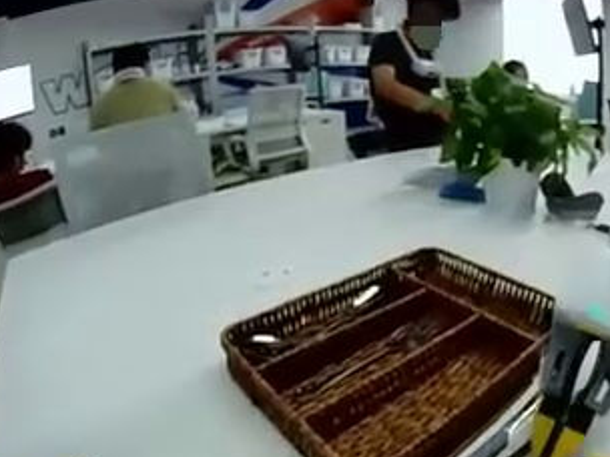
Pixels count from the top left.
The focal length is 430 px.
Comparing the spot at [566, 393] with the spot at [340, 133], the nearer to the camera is the spot at [566, 393].
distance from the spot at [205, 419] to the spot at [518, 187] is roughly 32.1 inches
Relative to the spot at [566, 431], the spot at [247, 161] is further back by 108.6 inches.
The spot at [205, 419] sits 15.3 inches from the camera.
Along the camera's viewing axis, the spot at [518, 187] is 34.5 inches out.
